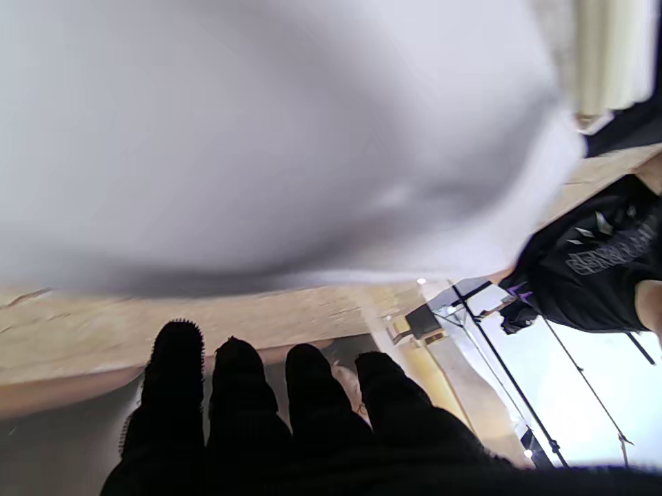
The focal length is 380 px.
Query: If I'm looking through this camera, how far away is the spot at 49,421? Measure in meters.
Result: The camera is 0.36 meters from the spot at 49,421.
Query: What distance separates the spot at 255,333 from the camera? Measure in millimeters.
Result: Approximately 492 millimeters.
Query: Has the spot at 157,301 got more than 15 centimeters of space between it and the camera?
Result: Yes.
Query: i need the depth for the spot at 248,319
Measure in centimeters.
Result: Somewhere near 44 centimeters.
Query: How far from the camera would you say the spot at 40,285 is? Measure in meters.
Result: 0.23 meters or so.
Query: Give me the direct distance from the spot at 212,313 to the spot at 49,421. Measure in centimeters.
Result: Straight line: 18 centimeters.
